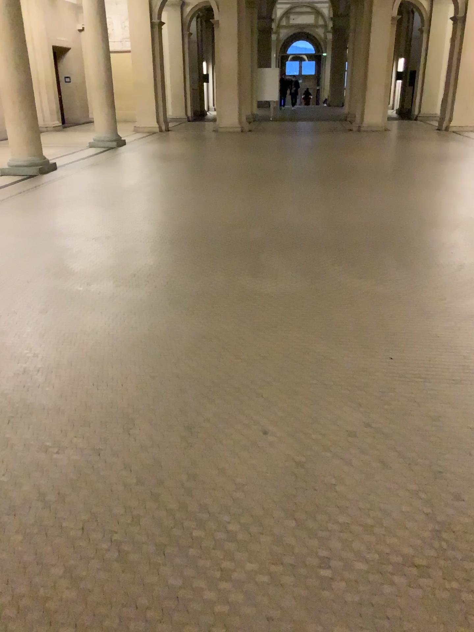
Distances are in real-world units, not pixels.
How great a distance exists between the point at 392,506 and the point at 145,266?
306cm

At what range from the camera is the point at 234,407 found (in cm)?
255

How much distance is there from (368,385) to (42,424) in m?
1.62

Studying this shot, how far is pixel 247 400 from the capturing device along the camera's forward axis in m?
2.60

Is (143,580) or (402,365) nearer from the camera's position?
(143,580)

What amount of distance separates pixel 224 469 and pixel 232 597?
0.58 metres

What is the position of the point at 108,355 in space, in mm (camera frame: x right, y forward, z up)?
(-742, 3051, -270)

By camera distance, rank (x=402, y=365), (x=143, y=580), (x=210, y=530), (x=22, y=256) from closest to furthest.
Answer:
(x=143, y=580)
(x=210, y=530)
(x=402, y=365)
(x=22, y=256)

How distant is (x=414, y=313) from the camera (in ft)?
11.6

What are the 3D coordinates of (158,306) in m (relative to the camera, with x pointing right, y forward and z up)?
(-0.55, 3.70, 0.02)

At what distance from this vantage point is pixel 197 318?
11.5 ft

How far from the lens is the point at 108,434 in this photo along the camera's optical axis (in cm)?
236

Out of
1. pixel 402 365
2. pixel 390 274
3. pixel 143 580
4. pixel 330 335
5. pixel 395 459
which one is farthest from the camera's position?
pixel 390 274

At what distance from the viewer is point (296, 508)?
75.9 inches

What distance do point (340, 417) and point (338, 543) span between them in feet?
2.46

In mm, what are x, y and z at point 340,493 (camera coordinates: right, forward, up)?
(399, 1994, -703)

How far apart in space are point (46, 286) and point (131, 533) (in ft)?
8.91

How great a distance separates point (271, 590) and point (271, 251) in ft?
11.3

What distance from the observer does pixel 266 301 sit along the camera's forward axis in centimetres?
375

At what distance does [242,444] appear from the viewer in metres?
2.28

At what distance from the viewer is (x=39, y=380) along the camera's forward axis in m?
2.80

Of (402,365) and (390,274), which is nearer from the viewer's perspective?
(402,365)

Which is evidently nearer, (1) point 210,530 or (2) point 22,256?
(1) point 210,530
